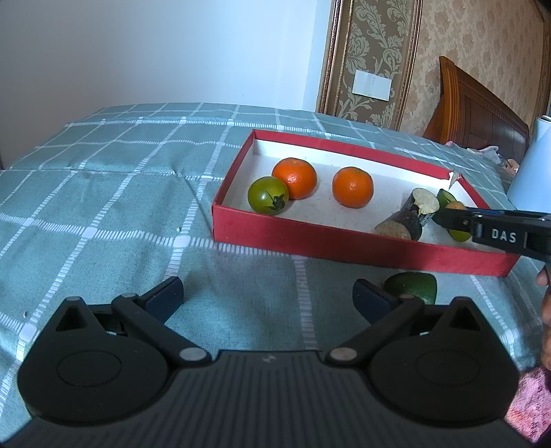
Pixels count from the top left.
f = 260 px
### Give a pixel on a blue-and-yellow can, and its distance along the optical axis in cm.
I can't tell, because I don't see any blue-and-yellow can.

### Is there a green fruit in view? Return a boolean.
true

